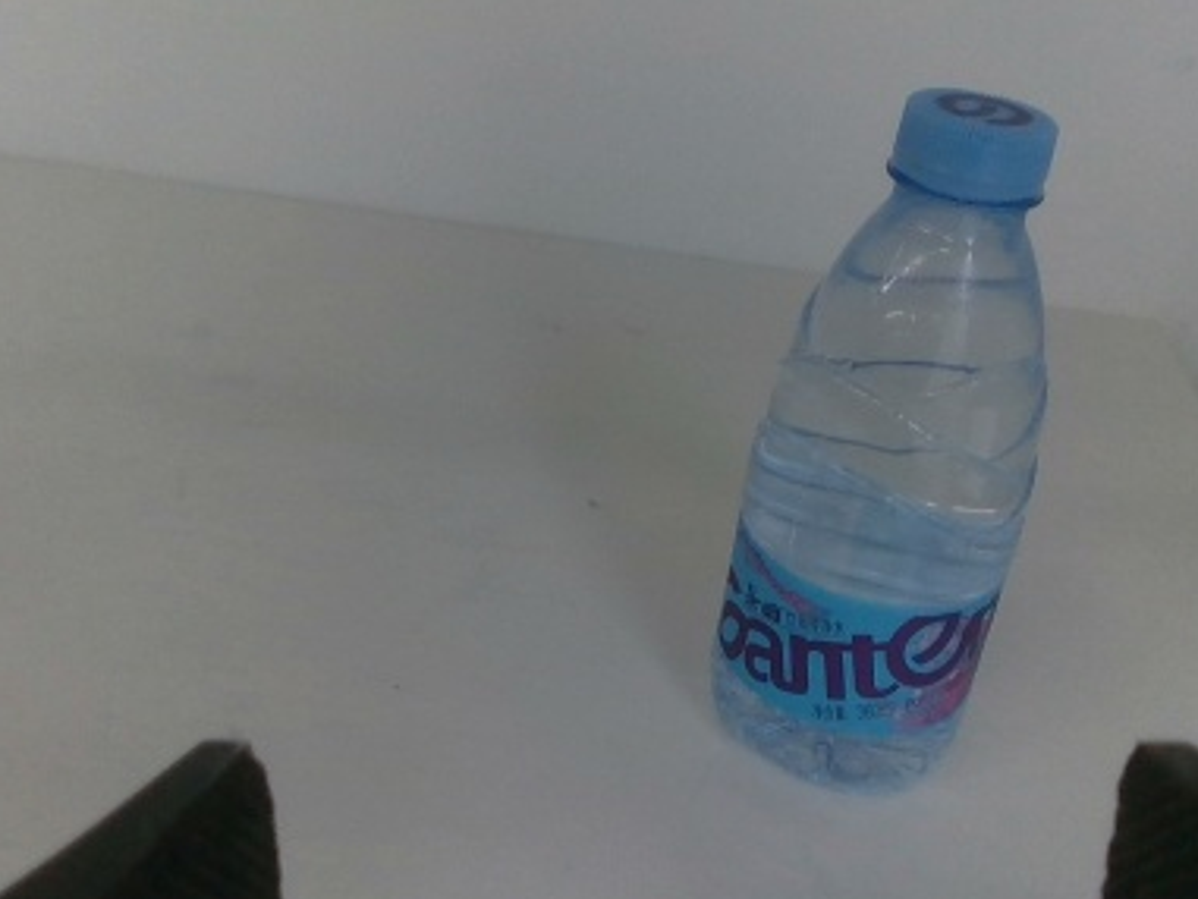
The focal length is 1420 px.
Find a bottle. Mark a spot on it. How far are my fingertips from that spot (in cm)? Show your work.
Where the fingertips would meet: pixel (692, 846), depth ≈ 11.9 cm
Bottle: pixel (894, 451), depth ≈ 30.0 cm
Ahead = object depth - fingertip depth = 30.0 - 11.9 = 18.1 cm
Right of the fingertips ≈ 5.4 cm
Down from the fingertips ≈ -3.5 cm
Total distance = sqrt(ahead^2 + right^2 + down^2) = sqrt(18.1^2 + 5.4^2 + (-3.5)^2) = 19.2 cm
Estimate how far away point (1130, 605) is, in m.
0.441
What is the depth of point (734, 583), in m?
0.339
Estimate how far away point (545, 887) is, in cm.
31.1
